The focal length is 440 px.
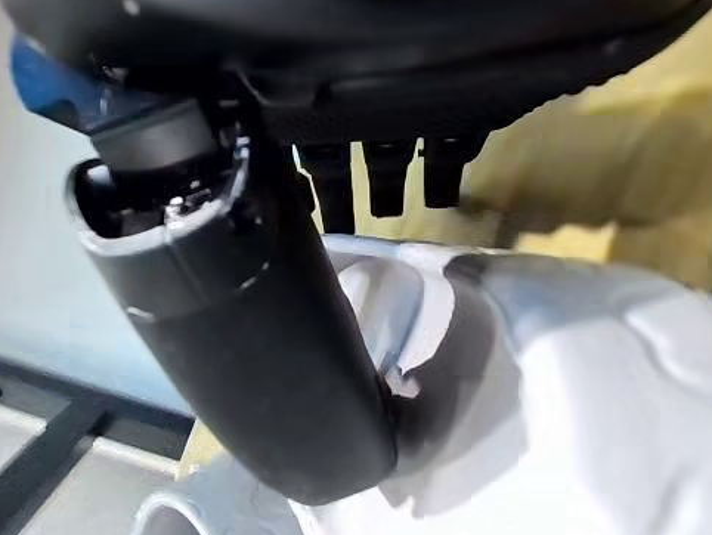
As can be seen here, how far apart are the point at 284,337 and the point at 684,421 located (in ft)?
0.21

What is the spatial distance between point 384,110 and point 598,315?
0.183 feet

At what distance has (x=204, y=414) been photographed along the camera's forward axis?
0.241ft

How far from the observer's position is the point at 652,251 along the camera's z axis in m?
0.11

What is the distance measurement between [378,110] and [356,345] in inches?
1.54

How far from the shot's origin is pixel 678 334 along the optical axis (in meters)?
0.08

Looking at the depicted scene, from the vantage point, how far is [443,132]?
0.07m

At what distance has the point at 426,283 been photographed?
0.11m

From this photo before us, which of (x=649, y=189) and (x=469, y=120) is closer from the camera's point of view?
(x=469, y=120)

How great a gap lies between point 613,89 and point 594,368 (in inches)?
3.08

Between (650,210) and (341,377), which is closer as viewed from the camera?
(341,377)

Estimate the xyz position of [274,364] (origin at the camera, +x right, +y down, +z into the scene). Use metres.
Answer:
(-0.012, 0.014, 0.067)

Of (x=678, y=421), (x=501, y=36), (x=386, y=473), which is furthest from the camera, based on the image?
(x=386, y=473)

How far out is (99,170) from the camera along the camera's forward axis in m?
0.06

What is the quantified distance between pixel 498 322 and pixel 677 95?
0.229 ft

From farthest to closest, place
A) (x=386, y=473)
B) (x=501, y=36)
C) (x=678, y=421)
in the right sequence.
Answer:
(x=386, y=473), (x=678, y=421), (x=501, y=36)

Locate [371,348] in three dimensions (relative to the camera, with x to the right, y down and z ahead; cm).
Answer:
(0.4, 2.1, 12.0)

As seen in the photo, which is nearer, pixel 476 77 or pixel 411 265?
pixel 476 77

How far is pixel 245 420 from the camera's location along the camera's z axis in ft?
0.24

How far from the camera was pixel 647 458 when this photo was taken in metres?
0.07

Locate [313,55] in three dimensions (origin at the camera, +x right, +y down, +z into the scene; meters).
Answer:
(-0.005, -0.024, 0.050)

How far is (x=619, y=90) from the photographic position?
11.7cm

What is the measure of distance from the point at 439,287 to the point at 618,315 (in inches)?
1.39
